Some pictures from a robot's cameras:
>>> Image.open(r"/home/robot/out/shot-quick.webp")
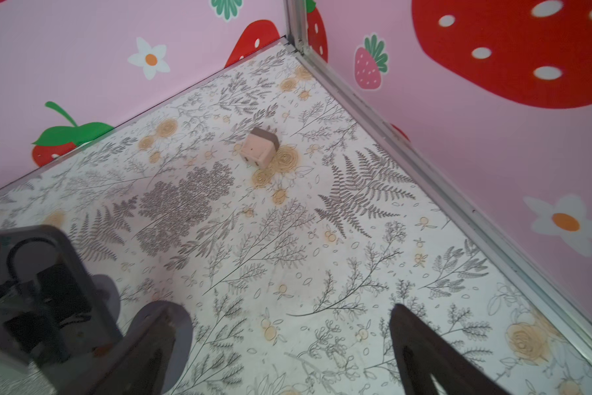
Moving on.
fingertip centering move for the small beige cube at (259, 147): left 3 cm and up 0 cm
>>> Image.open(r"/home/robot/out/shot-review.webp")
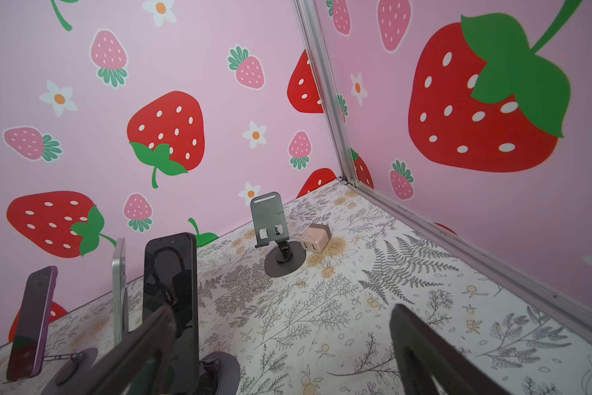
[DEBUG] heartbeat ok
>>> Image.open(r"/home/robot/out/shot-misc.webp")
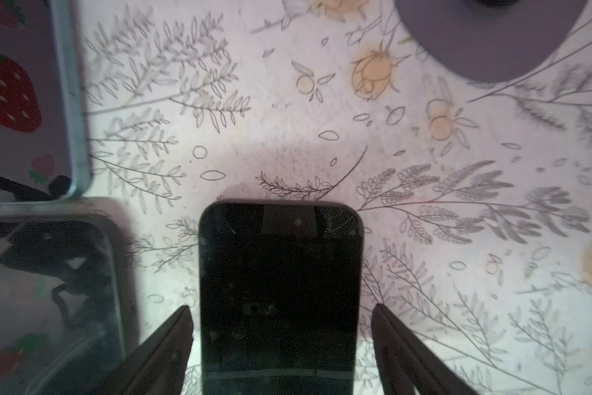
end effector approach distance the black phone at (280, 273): 1 cm
